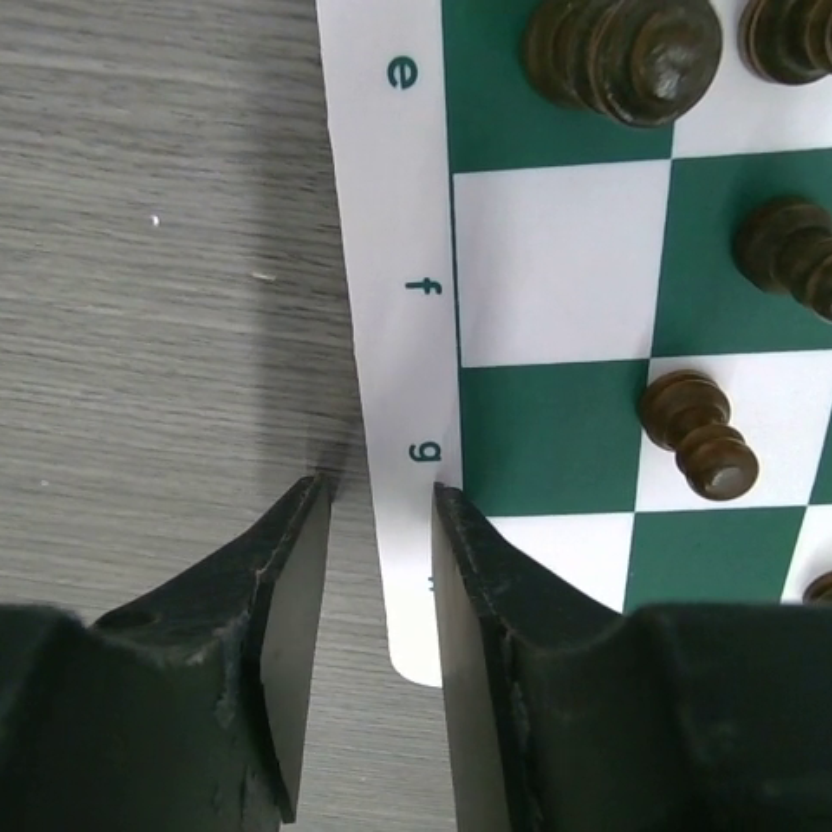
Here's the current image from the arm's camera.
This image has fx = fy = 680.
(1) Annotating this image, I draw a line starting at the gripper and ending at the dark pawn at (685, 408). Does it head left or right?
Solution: right
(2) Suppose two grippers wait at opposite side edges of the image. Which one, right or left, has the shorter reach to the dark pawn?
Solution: right
